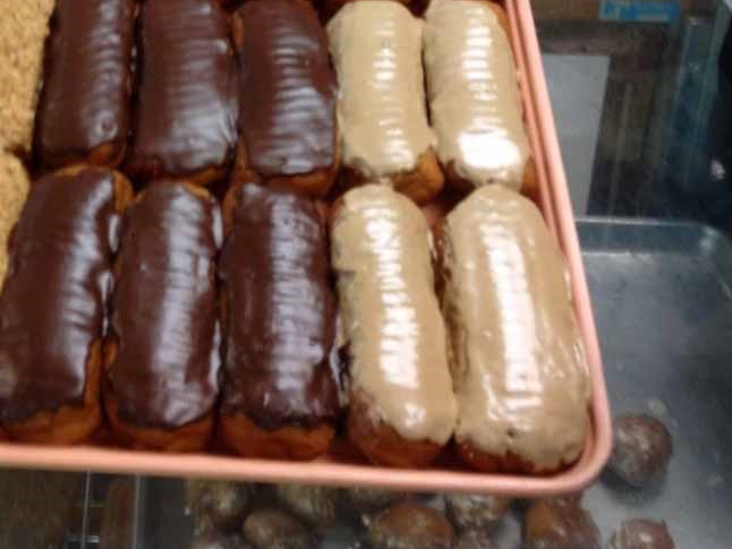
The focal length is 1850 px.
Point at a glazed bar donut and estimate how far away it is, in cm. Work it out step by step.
Location: (512, 336)
Endpoints: (490, 187), (533, 472)
Size in pixels = sqrt((533 - 490)**2 + (472 - 187)**2) = 288 px
Physical size ~ 13.9 cm
Depth = focal length * physical size / size in pixels = 1850 * 13.9 / 288 = 89.3 cm
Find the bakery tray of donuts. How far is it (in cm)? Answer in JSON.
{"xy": [159, 119], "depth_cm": 100.7}
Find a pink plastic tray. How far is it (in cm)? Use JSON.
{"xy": [230, 466], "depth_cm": 85.7}
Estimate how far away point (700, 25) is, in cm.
123.5
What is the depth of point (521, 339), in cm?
89.1
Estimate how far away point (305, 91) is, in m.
1.019
